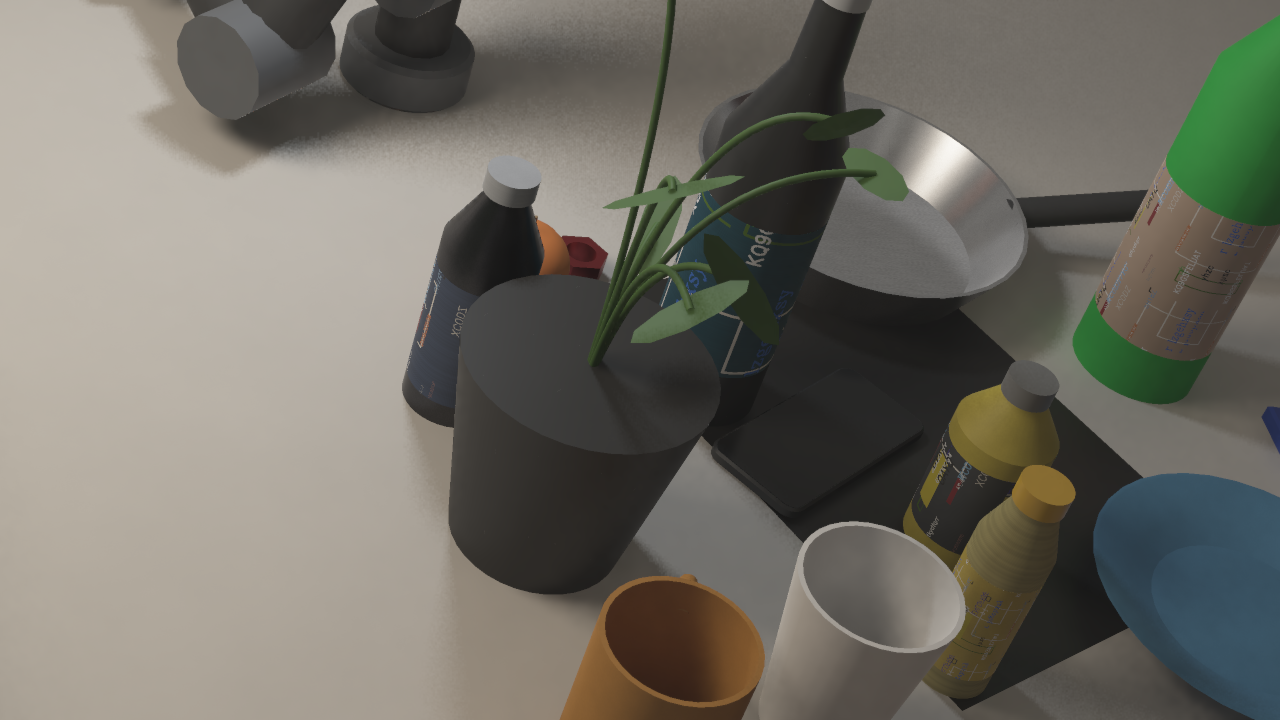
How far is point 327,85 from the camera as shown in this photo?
1468 mm

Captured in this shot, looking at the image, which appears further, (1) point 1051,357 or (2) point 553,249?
(1) point 1051,357

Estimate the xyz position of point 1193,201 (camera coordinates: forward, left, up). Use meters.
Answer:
(1.356, -0.352, 0.101)

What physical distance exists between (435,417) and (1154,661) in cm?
44.4

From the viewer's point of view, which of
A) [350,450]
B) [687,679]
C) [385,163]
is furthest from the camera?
[385,163]

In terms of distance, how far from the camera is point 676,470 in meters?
1.12

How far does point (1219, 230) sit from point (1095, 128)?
377mm

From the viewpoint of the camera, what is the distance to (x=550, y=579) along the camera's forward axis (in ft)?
3.75

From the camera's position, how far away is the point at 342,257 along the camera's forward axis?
1328mm

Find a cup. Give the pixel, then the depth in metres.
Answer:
(870, 603), 1.127 metres

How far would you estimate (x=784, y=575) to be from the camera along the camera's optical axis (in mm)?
1218

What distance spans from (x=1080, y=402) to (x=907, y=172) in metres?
0.24

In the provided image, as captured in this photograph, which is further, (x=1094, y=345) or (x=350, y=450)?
(x=1094, y=345)

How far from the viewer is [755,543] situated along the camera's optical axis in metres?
1.23

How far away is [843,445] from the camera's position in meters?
1.31

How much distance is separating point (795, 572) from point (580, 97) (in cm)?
57.3

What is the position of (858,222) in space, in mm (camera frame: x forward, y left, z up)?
(1511, -155, 97)

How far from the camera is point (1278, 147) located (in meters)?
1.31
